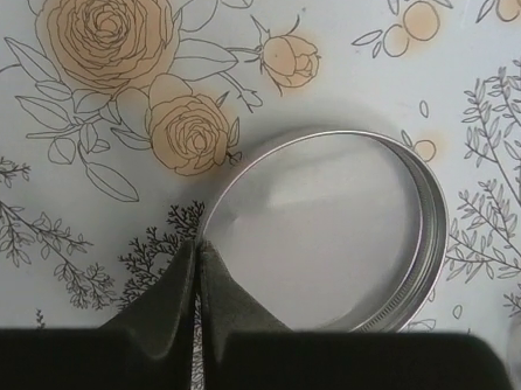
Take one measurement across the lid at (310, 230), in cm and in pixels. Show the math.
Physical size ≈ 8.7 cm
Endpoints: (201, 230), (445, 230)
Size in pixels = 445 − 201 = 244 px
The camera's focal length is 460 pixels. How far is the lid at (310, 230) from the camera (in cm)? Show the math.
Depth = focal length × physical size ÷ size in pixels = 460 × 8.7 ÷ 244 = 16.4 cm
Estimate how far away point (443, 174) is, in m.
0.162
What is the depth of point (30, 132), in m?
0.146
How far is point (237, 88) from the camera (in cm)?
14.7
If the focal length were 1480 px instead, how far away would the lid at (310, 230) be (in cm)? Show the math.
Depth = focal length × physical size ÷ size in pixels = 1480 × 8.7 ÷ 244 = 52.8 cm
